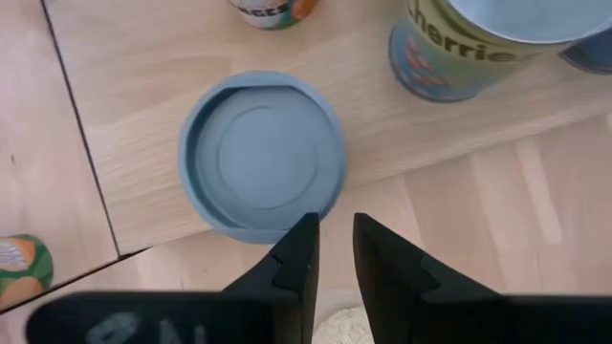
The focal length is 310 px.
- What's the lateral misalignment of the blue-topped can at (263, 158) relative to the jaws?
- 3 cm to the left, approximately.
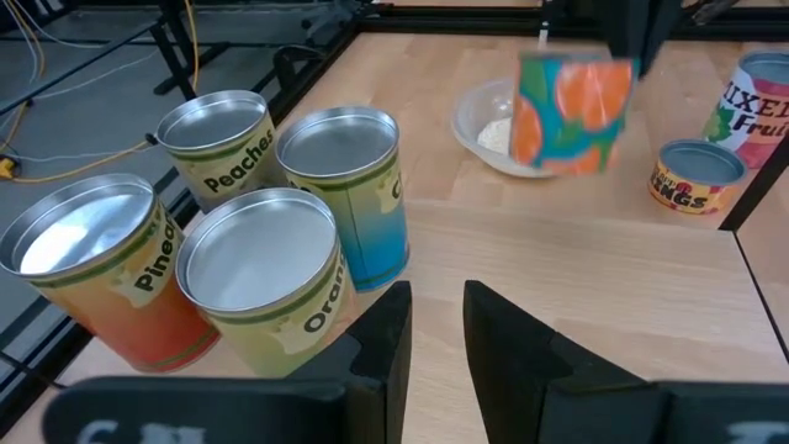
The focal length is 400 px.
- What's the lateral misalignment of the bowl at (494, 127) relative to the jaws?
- 10 cm to the right, approximately.
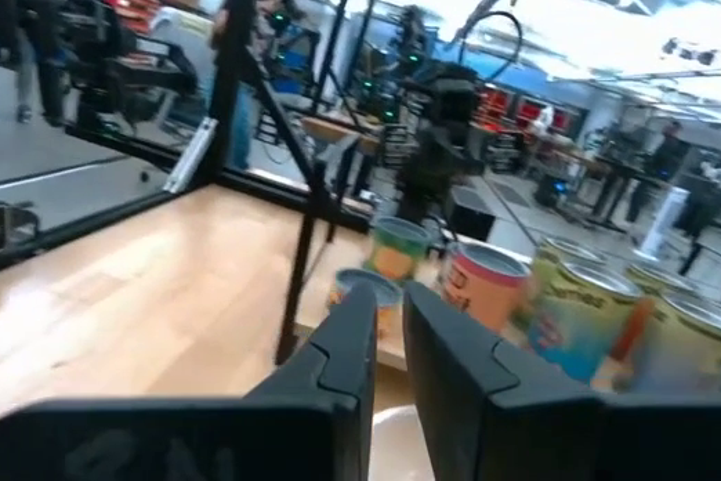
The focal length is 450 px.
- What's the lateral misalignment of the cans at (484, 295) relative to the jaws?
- 10 cm to the right, approximately.
